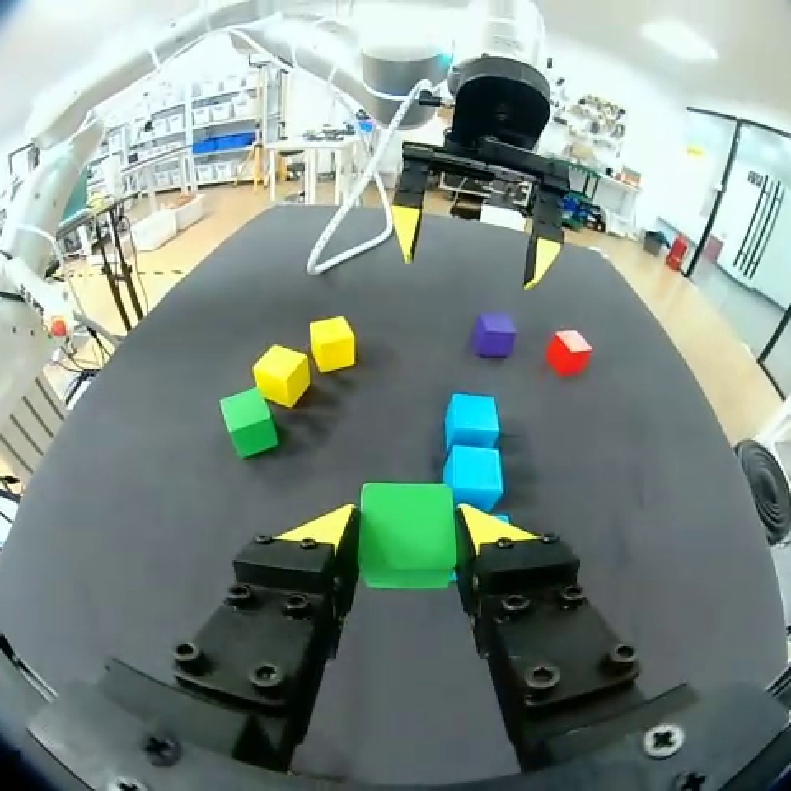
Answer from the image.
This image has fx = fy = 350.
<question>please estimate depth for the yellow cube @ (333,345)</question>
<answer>26.4 cm</answer>
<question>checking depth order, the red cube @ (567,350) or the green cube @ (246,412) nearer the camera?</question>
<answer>The green cube</answer>
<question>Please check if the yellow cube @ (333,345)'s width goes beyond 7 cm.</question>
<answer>No</answer>
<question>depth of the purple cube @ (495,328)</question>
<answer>30.1 cm</answer>
